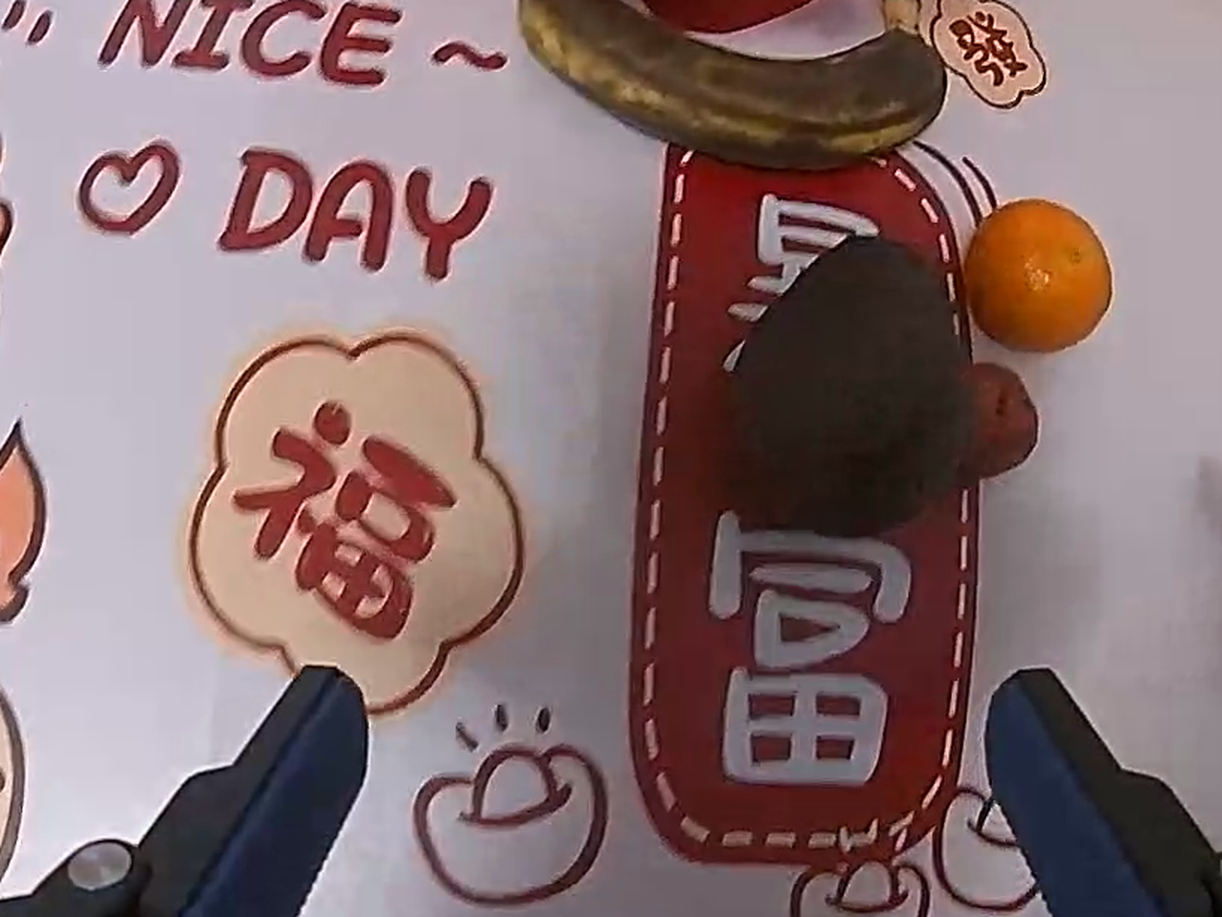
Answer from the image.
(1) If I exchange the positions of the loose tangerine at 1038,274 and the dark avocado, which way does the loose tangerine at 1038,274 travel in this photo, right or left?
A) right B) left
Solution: B
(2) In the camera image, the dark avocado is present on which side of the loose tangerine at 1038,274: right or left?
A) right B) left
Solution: B
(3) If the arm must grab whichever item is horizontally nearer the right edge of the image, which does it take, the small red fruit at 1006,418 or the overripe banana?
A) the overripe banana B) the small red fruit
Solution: B
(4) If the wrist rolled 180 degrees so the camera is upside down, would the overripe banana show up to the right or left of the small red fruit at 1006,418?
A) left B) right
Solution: B
